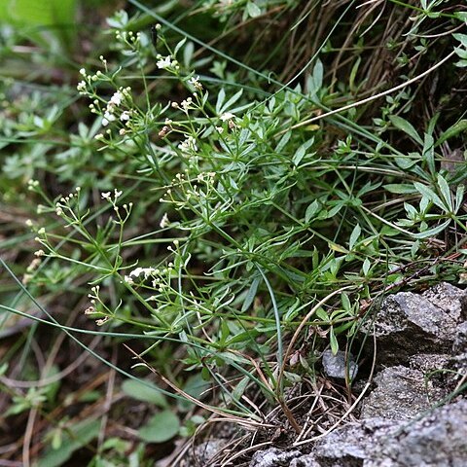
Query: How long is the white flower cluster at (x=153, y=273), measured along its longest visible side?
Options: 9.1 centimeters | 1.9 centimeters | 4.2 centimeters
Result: 1.9 centimeters
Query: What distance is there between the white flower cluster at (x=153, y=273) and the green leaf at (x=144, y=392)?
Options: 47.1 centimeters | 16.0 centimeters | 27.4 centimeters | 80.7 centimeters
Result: 16.0 centimeters
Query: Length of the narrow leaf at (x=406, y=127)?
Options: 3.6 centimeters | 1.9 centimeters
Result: 1.9 centimeters
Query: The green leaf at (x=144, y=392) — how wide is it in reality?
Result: 1.1 centimeters
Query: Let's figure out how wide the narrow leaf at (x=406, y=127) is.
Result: 0.5 centimeters
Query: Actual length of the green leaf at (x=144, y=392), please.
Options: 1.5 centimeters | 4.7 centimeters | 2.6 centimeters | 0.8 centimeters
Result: 2.6 centimeters
